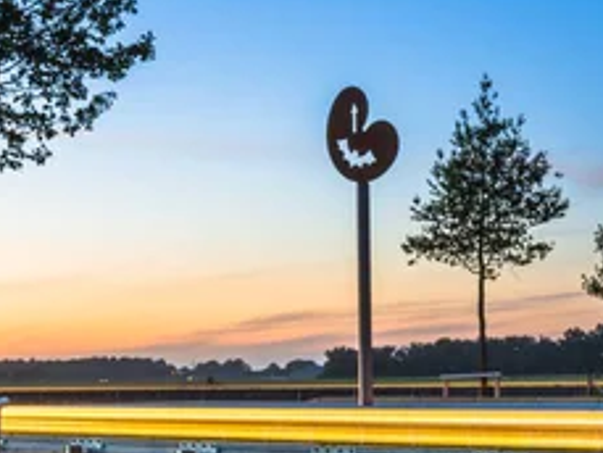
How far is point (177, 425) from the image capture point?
95.3 feet

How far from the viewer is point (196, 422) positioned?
29533 mm

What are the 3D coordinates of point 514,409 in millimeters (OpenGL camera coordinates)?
(4475, -3839, -26349)

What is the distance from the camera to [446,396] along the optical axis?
4083cm

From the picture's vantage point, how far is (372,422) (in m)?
24.1

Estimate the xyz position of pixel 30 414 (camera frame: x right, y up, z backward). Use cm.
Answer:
(-759, -525, -3467)

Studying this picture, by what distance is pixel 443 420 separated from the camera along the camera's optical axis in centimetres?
2397

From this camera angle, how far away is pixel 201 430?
93.1ft

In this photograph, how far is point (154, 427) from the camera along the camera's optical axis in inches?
1111

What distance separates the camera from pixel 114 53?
50.9 feet

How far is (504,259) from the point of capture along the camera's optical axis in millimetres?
43779
